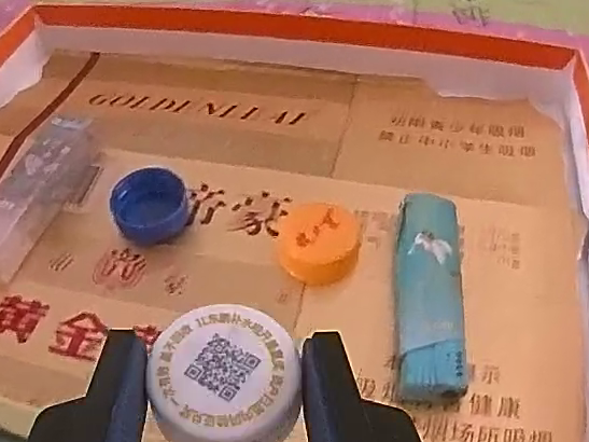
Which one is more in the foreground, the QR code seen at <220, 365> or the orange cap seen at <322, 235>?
the QR code

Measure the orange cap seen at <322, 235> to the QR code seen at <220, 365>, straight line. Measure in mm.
123 mm

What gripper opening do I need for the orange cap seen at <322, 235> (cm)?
2.9 cm

